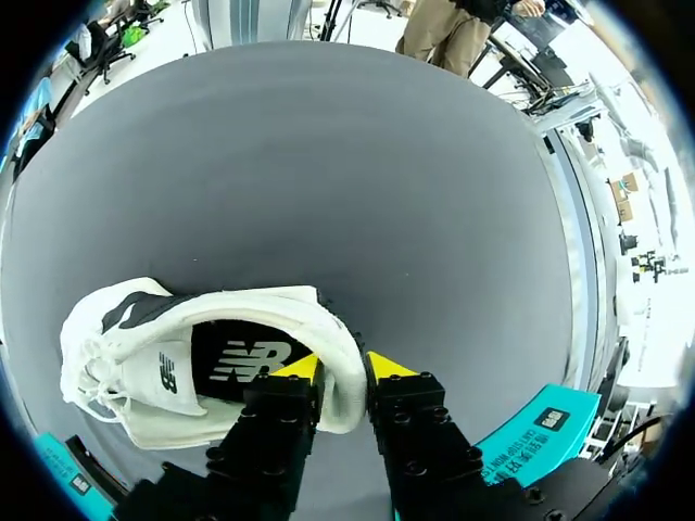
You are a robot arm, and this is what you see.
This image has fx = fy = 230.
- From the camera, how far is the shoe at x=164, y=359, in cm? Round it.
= 9
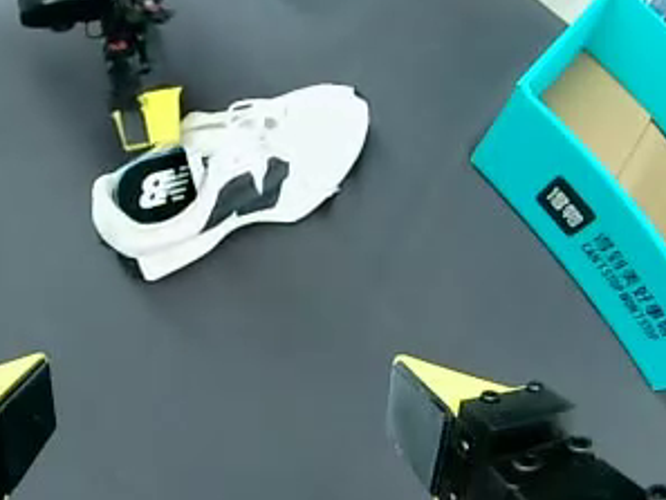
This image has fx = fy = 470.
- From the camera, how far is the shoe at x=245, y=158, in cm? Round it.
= 38
